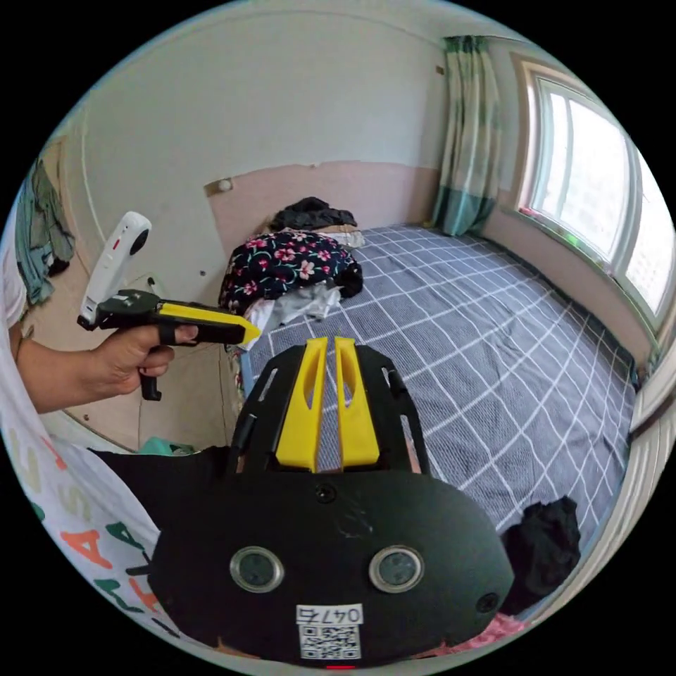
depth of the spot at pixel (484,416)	41 cm
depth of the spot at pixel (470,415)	42 cm
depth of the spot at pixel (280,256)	62 cm
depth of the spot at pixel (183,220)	75 cm
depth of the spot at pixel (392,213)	123 cm
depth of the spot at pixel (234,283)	59 cm
